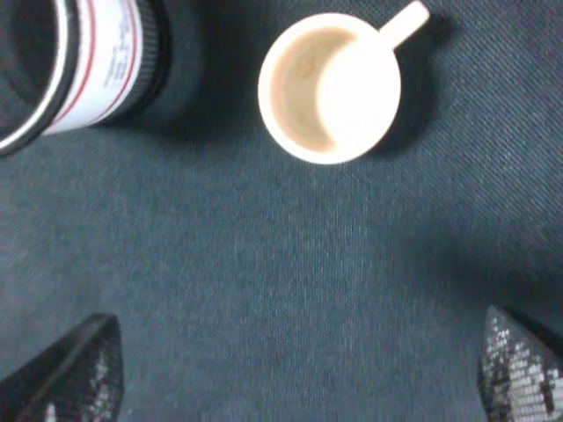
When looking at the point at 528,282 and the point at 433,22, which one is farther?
the point at 528,282

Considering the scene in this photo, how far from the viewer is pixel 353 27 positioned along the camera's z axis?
0.204 metres

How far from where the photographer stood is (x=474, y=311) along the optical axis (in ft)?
0.876

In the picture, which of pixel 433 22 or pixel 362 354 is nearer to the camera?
pixel 433 22

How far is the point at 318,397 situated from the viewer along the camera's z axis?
288 mm

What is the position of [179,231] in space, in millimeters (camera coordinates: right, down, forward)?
(-53, 10, 272)

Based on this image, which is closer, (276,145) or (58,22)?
(58,22)

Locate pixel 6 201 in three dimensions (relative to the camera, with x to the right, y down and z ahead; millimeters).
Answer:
(-142, -5, 277)

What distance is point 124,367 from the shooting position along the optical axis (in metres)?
0.111

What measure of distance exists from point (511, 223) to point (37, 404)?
226 mm

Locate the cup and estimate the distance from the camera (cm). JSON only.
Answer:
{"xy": [330, 85], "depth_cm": 24.5}

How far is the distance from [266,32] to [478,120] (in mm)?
104

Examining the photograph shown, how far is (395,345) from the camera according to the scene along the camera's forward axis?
27.6cm

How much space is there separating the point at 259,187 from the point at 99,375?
6.70 inches

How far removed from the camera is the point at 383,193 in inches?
10.11

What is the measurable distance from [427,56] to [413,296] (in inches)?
4.53

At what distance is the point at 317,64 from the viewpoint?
24.0 centimetres

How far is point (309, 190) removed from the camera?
26.0 cm

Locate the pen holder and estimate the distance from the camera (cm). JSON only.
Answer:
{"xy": [87, 62], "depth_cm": 17.8}
